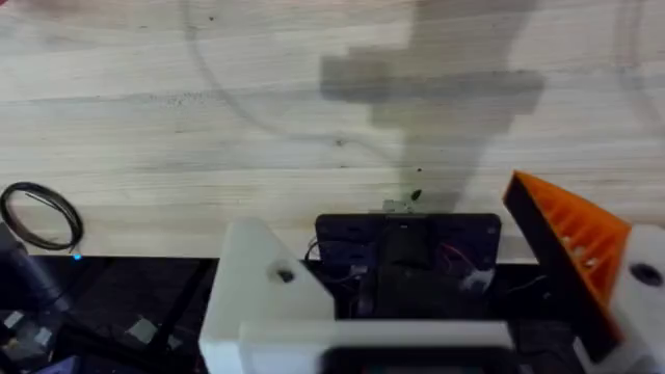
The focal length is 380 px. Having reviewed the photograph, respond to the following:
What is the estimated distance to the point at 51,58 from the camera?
0.387 metres

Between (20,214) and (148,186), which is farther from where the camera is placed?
(20,214)

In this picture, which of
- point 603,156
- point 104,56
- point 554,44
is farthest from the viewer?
point 104,56

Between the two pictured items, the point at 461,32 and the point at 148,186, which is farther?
the point at 148,186

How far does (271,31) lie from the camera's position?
0.343 meters

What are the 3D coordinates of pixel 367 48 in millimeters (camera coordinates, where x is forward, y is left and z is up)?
(336, -33, 127)

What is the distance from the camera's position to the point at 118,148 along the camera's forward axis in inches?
16.56

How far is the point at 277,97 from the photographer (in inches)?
14.50

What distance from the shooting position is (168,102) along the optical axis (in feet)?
1.273

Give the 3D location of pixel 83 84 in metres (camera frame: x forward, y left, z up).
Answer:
(0.394, 0.256, 0.111)

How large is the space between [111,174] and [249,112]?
0.624 ft

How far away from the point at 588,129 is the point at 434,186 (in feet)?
0.467

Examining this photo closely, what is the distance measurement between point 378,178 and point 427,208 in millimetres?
61

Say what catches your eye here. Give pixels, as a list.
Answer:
- bare white holder (264, 281)

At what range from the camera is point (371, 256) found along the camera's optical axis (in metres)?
0.421

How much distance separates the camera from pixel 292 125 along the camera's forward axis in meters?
0.379

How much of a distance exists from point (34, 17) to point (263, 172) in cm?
26.8

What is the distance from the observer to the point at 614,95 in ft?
1.058
